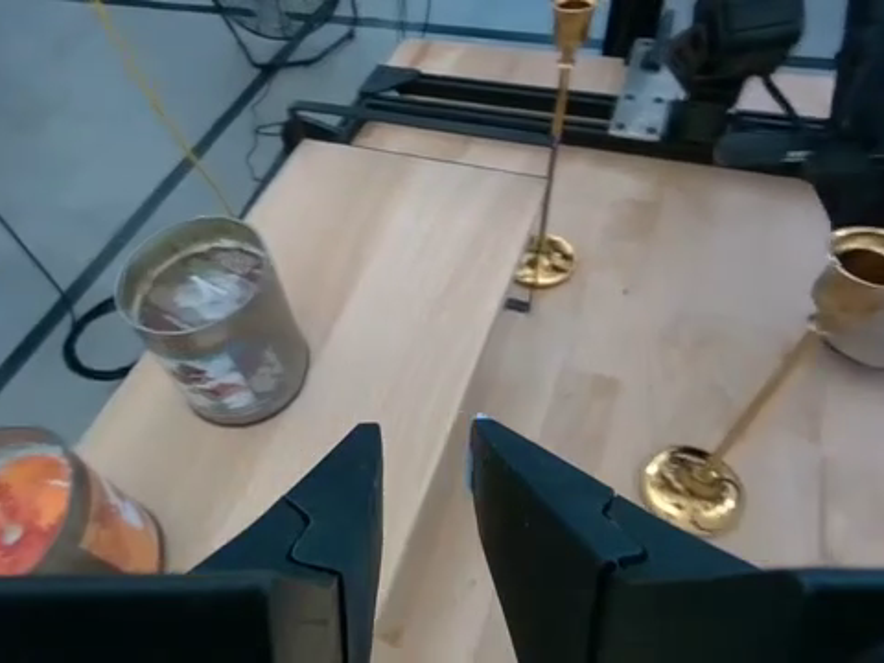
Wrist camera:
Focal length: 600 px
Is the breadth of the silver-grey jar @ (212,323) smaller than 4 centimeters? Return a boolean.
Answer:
False
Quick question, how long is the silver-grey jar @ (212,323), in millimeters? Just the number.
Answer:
114
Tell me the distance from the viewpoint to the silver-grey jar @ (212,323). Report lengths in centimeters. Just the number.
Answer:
26.6
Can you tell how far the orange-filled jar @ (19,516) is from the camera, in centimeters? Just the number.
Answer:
24.4
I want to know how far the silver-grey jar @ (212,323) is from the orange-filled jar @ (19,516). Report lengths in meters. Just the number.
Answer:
0.112
